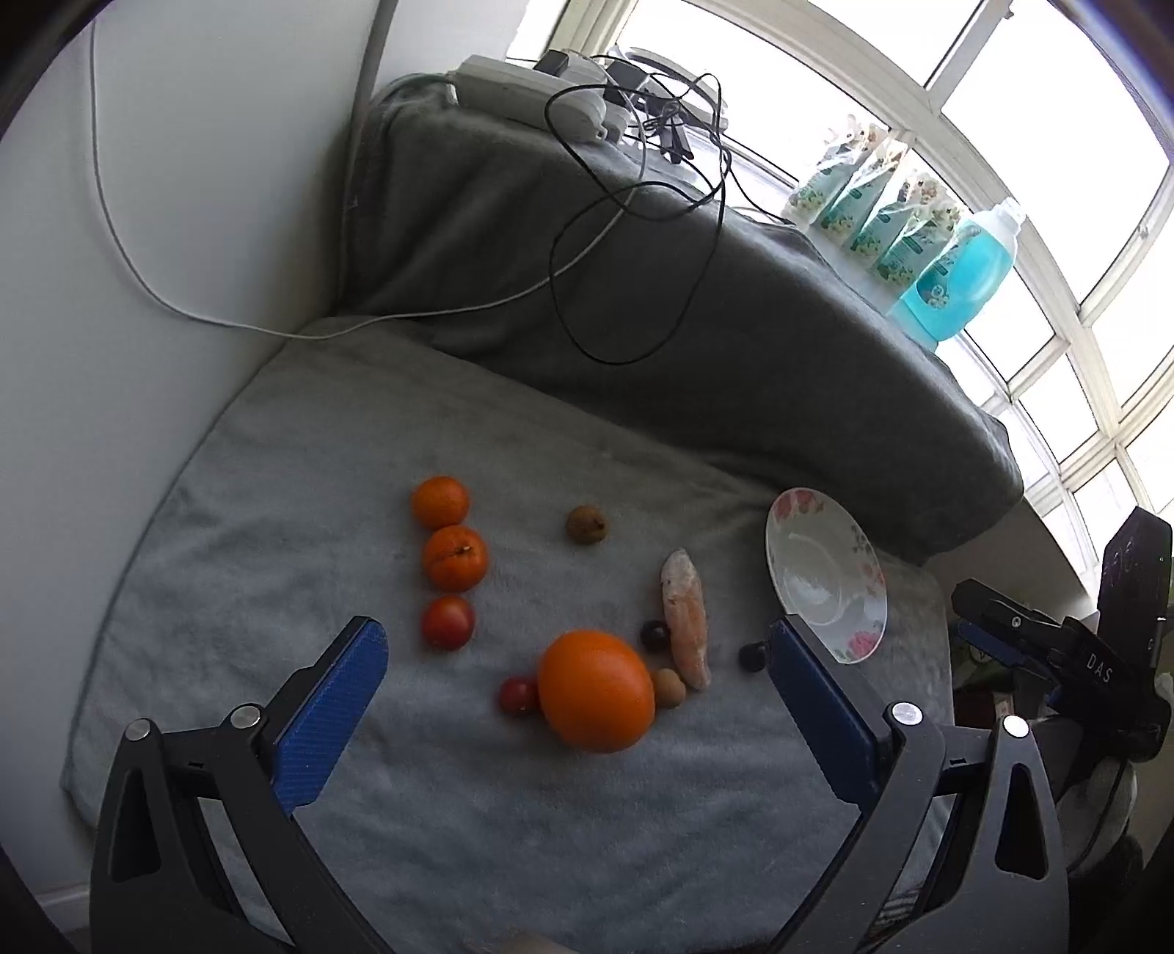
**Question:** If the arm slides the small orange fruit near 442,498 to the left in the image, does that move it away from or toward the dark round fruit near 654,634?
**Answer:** away from

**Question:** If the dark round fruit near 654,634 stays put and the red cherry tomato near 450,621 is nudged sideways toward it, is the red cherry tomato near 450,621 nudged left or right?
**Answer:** right

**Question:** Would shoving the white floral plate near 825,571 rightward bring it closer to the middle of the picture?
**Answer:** no

